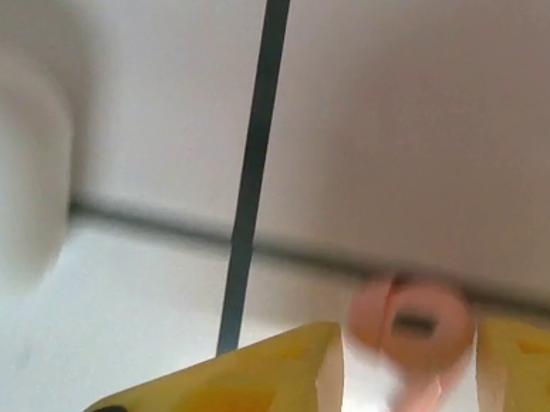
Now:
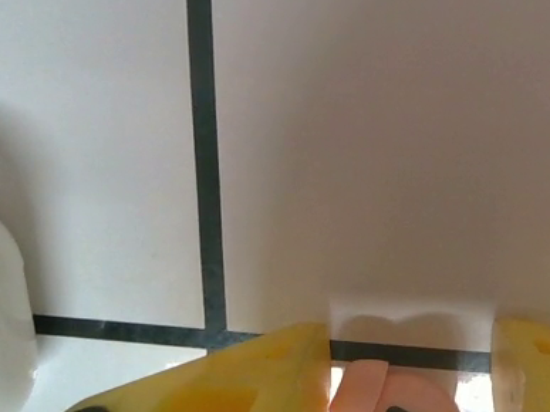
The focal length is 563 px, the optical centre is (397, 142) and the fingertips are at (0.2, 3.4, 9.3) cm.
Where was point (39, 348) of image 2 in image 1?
[69, 228]
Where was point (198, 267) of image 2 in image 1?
[237, 183]
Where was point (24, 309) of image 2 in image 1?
[66, 184]
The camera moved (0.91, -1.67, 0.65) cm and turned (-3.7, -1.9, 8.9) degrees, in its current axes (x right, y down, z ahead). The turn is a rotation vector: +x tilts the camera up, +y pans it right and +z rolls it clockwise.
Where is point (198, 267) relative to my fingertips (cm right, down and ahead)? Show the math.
Match in image 1: (237, 183)
Lens distortion: small
With the camera's turn undone = (237, 183) rotated by (3.7, 1.9, -8.9) degrees = (263, 169)
Disparity in y = 169 − 267 = -98 px
Pixels from centre = 169 − 142 = 27 px
Depth = (focal length × move down − pixels from centre × move ahead) / disparity = (563 × (-1.67) − 27 × 0.65) / (-98) = (-940.21 − 17.55) / (-98) = -957.76 / (-98) = 9.8 cm
Right of the camera = (x − centre x) × depth / focal length = (198 − 397) × 9.8 / 563 = -3.5 cm
Down from the camera = (y − centre y) × depth / focal length = (267 − 142) × 9.8 / 563 = 2.2 cm
From the fingertips = (right, down, depth) − fingertips = (-3.5, 2.2, 9.8) − (0.2, 3.4, 9.3) = (-3.7, -1.2, 0.5) cm
Is that point where the fingertips would close? maybe
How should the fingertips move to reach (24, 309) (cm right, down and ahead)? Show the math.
Match in image 1: (66, 184)
Lens distortion: small
With the camera's turn undone = (66, 184) rotated by (3.7, 1.9, -8.9) degrees = (100, 195)
Disparity in y = 195 − 309 = -114 px
Pixels from centre = 195 − 142 = 53 px
Depth = (focal length × move down − pixels from centre × move ahead) / disparity = (563 × (-1.67) − 53 × 0.65) / (-114) = (-940.21 − 34.45) / (-114) = -974.66 / (-114) = 8.5 cm
Right of the camera = (x − centre x) × depth / focal length = (24 − 397) × 8.5 / 563 = -5.6 cm
Down from the camera = (y − centre y) × depth / focal length = (309 − 142) × 8.5 / 563 = 2.5 cm
From the fingertips = (right, down, depth) − fingertips = (-5.6, 2.5, 8.5) − (0.2, 3.4, 9.3) = (-5.8, -0.9, -0.8) cm
Is that point where the fingertips would close? no
